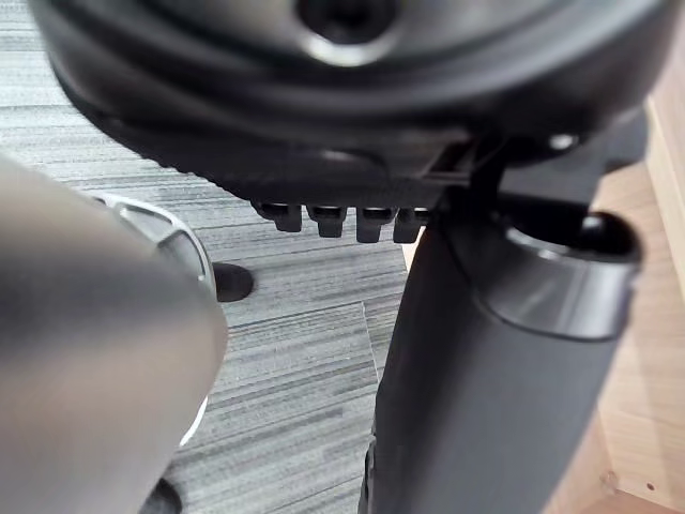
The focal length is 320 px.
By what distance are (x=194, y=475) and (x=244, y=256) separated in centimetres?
36.2

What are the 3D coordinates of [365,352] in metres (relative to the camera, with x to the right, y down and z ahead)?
(0.017, 0.154, 0.619)

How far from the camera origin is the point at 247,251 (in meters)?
0.575

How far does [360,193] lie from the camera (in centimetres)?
6.8

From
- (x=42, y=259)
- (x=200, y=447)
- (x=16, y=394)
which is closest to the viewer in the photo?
(x=16, y=394)

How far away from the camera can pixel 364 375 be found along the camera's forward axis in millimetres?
612

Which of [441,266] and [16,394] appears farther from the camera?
[16,394]

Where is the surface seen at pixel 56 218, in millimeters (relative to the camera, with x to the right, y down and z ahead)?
(-114, -21, 120)

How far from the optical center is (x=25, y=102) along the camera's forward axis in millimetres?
496

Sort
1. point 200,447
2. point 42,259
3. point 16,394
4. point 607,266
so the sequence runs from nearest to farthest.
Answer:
point 607,266 < point 16,394 < point 42,259 < point 200,447

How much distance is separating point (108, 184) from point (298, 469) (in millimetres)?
573

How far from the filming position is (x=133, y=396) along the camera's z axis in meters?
0.129

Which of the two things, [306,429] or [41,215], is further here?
[306,429]

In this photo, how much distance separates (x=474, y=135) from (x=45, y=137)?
71.3cm

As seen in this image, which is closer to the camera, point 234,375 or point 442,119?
point 442,119

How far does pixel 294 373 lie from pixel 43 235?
50.3 centimetres

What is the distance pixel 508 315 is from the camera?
0.042 m

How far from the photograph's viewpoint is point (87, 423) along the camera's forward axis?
104 mm

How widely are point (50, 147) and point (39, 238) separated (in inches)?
22.87

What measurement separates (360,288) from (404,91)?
0.594 m

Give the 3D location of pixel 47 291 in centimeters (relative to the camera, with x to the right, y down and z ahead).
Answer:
(-9.8, 0.6, 10.0)

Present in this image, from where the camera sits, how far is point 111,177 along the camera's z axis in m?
0.523

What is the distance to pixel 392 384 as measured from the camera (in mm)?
62
